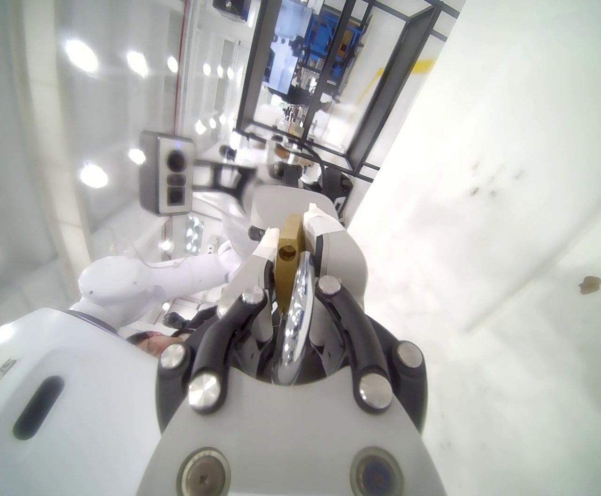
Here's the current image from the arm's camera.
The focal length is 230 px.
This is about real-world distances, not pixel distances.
I'm wondering how far the point at (367, 80) is from the point at (178, 225). Roughly is fine. Use a full sentence.
The point at (178, 225) and the point at (367, 80) sit about 4.7 meters from each other.
Estimate the real-world distance between the point at (379, 65) and the point at (47, 192). Roughly is fine. Use a full sentence.
The straight-line distance between the point at (379, 65) and the point at (47, 192) is 4.5 meters.
Check whether the distance from the camera to the point at (47, 192) is below 4.9 meters.
Yes
Which lies at the greater depth: the point at (379, 65) or the point at (178, 225)? Use a full sentence.
In this photo, of the point at (379, 65) and the point at (178, 225), the more distant one is the point at (178, 225).
Find the real distance, not the image one, between the point at (69, 261) and the point at (67, 239). Roughly is fine. Use a full sentence.
The vector from the point at (69, 261) to the point at (67, 239) has a length of 0.4 meters.
